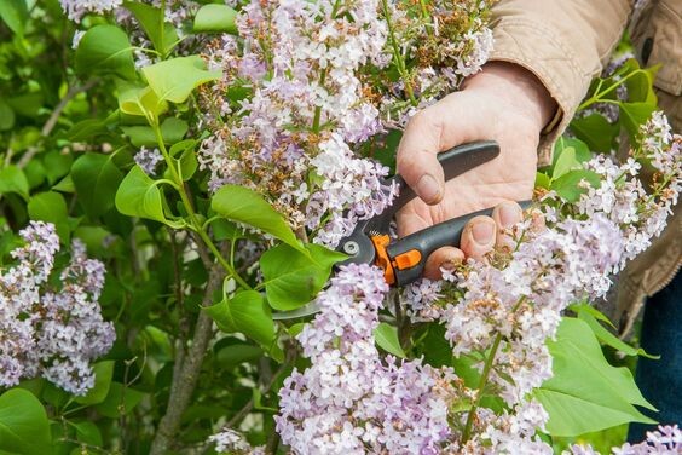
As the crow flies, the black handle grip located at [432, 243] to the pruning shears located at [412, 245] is 1.3 centimetres.
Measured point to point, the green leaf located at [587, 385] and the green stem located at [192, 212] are 27.2 centimetres apart.
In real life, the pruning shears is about 18.6 centimetres long.
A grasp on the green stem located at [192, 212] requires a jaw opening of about 0.5 centimetres.
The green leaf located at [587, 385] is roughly 6.8 centimetres across.
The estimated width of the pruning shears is 5.7 centimetres.
